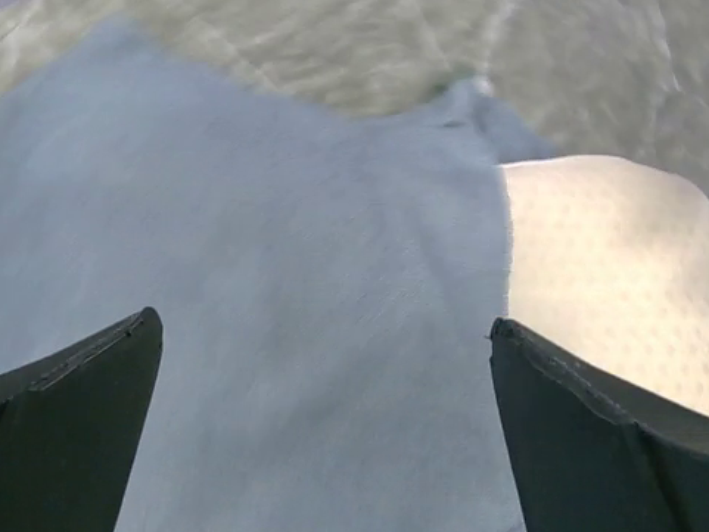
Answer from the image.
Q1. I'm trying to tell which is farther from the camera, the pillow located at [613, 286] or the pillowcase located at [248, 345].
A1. The pillow

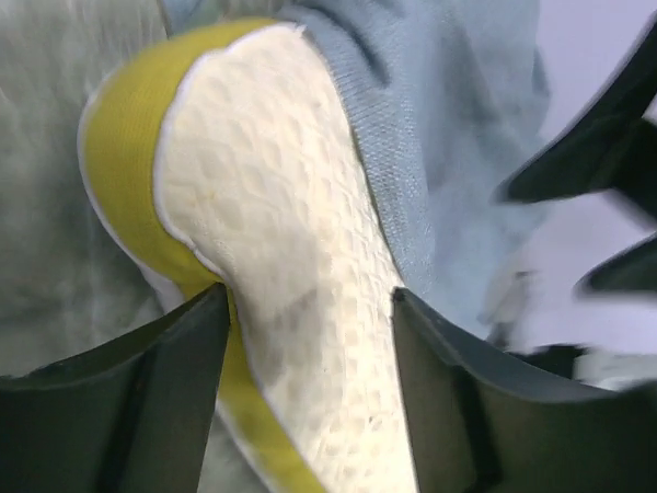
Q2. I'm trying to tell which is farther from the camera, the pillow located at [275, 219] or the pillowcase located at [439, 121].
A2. The pillowcase

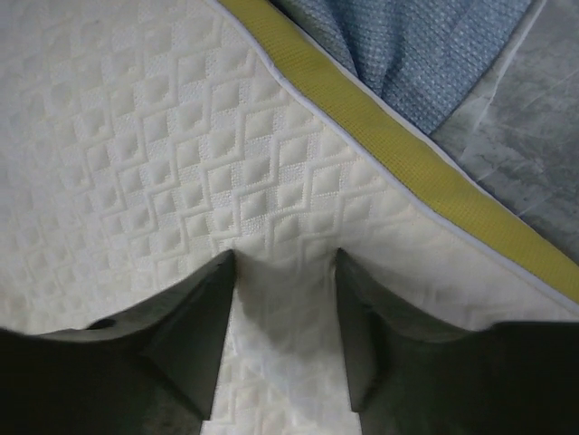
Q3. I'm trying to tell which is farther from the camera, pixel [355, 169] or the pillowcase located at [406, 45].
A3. The pillowcase located at [406, 45]

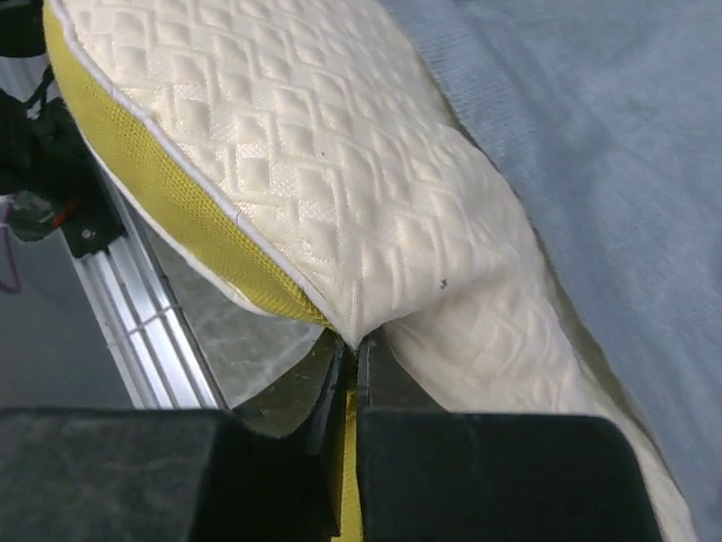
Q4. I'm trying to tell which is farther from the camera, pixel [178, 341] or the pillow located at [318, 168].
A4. Pixel [178, 341]

